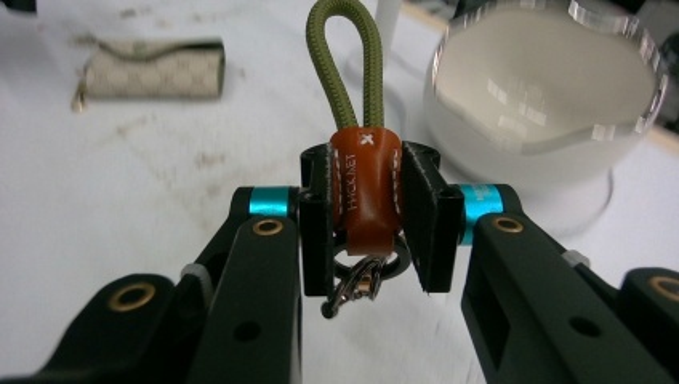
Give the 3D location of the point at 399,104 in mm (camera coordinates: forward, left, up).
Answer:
(303, -54, 77)

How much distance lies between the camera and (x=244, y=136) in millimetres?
268

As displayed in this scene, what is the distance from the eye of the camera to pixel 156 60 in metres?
0.276

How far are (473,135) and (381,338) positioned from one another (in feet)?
0.412

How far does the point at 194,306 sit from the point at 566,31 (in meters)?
0.281

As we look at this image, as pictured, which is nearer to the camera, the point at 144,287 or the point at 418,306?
the point at 144,287

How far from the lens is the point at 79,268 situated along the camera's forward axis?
190 millimetres

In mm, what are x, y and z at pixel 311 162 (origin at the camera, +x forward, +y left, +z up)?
(102, 8, 9)

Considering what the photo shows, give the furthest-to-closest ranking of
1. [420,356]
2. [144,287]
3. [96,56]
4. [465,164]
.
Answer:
1. [96,56]
2. [465,164]
3. [420,356]
4. [144,287]

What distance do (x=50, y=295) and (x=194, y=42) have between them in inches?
8.53

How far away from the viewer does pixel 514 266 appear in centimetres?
6.4

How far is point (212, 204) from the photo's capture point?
0.225m

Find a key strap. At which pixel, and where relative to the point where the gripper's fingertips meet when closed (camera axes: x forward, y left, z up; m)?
(364,192), offset (-0.008, 0.001, 0.008)

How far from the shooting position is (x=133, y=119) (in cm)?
26.9

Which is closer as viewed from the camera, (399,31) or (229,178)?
(229,178)

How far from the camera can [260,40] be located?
367mm

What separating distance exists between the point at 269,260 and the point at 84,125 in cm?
27.2

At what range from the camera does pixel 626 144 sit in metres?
0.182
